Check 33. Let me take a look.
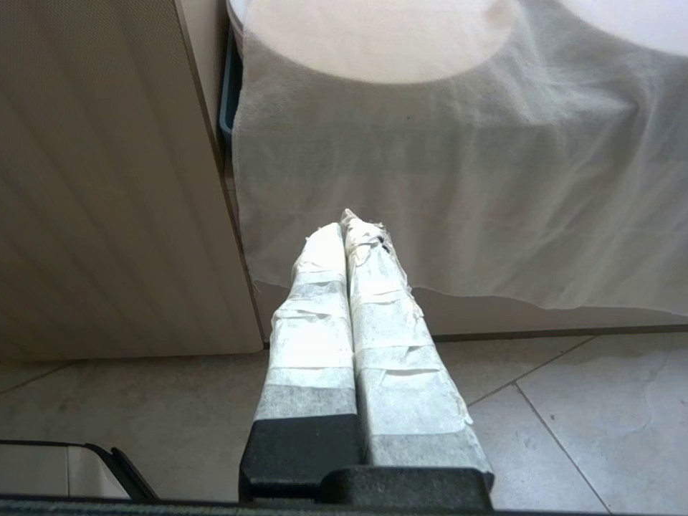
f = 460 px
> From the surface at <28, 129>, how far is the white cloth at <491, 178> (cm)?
35.8 cm
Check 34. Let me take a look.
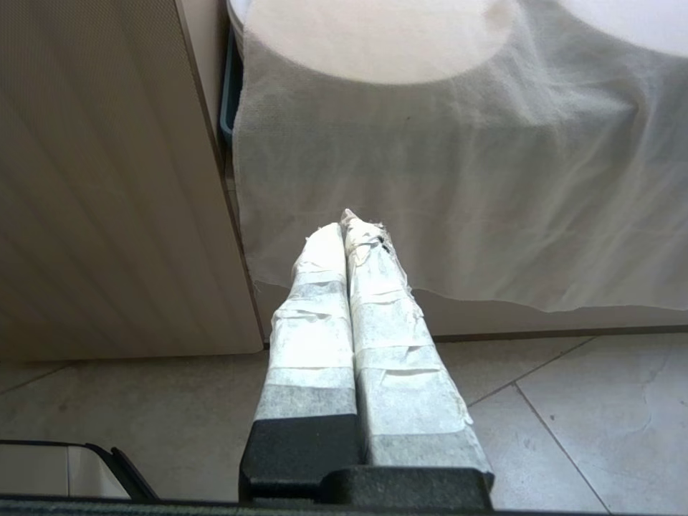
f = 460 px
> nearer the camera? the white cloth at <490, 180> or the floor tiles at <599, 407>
the white cloth
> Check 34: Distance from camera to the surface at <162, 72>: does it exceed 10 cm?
yes
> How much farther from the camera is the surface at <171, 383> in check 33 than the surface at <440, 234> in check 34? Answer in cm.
23.7 cm
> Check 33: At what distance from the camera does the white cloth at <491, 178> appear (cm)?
40.7 cm
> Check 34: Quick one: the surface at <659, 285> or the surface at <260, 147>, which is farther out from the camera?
the surface at <659, 285>
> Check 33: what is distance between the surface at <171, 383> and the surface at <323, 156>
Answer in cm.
50.3 cm
